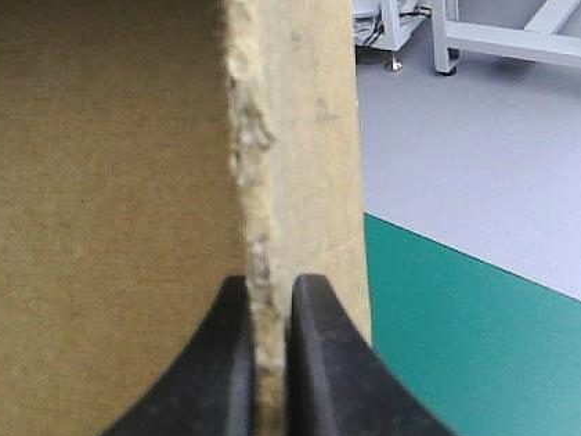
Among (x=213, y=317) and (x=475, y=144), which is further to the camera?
(x=475, y=144)

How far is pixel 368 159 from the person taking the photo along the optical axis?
7.684 feet

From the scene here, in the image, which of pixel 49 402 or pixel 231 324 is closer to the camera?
pixel 231 324

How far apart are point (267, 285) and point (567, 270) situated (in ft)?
6.199

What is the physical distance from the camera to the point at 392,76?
2.696 meters

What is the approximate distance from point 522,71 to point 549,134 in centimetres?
40.1

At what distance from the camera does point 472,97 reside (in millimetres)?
2490

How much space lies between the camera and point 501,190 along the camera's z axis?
2107 millimetres

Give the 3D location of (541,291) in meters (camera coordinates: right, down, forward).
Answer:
(0.238, 0.068, 0.674)

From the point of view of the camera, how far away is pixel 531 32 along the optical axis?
2497 mm

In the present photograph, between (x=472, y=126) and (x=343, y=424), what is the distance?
7.843 feet

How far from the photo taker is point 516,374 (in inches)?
24.38

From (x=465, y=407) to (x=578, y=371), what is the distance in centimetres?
10.1

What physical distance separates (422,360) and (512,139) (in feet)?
5.825

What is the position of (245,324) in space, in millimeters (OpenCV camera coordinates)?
(-6, 15, 100)

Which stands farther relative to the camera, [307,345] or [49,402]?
[49,402]

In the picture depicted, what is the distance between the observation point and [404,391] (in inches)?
3.40

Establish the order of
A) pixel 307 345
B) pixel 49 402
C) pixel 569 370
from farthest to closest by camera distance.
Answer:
pixel 569 370
pixel 49 402
pixel 307 345

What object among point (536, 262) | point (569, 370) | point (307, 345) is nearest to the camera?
point (307, 345)

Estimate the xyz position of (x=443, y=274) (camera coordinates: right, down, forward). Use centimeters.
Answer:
(15.5, 5.6, 71.0)

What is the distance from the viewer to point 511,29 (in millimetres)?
2545

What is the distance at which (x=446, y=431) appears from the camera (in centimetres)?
7.8

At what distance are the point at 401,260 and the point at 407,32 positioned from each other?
2.199m
